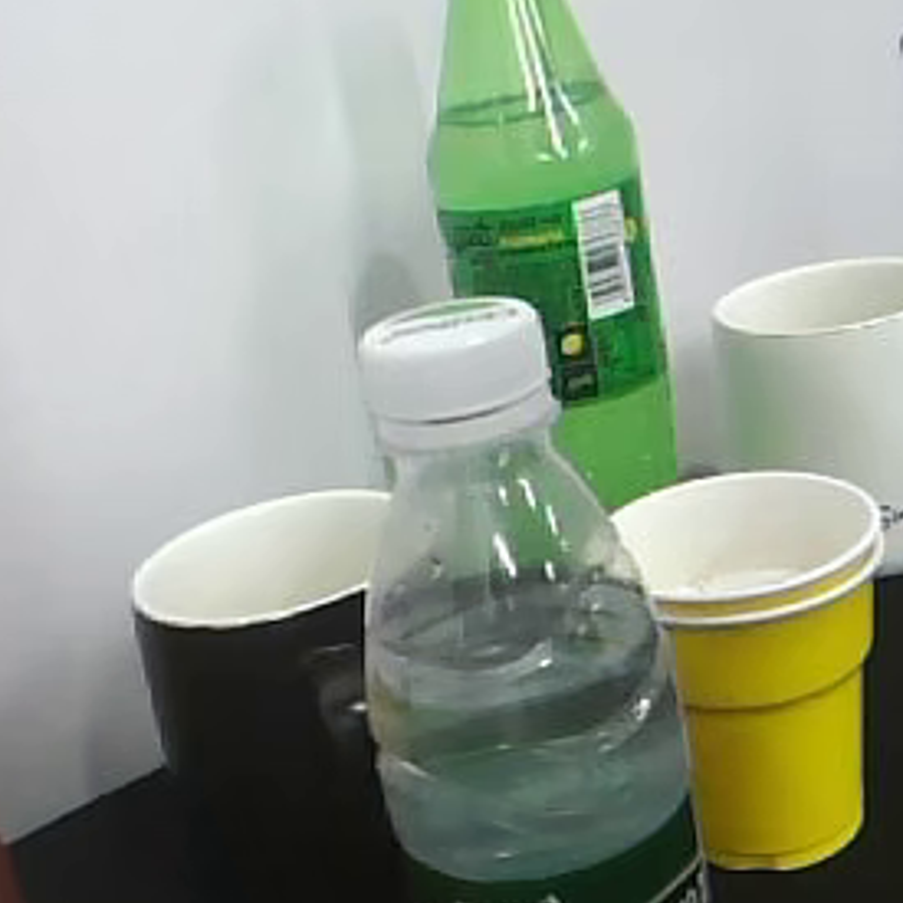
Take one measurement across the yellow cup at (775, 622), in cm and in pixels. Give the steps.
Actual size ≈ 10.4 cm
Edges: (734, 473), (839, 853)
Size in pixels = √((839 - 734)² + (853 - 473)²) = 394 px
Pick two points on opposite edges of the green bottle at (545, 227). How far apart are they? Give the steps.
Actual size ≈ 5.8 cm
Edges: (446, 243), (643, 212)
Size in pixels = √((643 - 446)² + (243 - 212)²) = 199 px
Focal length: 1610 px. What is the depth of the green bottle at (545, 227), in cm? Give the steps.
Depth = focal length × actual size / size in pixels = 1610 × 5.8 / 199 = 46.9 cm
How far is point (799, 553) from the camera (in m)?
0.417
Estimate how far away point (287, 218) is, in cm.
50.2
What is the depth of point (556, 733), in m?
0.282
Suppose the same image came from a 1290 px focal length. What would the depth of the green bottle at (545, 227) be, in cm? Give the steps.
Depth = focal length × actual size / size in pixels = 1290 × 5.8 / 199 = 37.6 cm
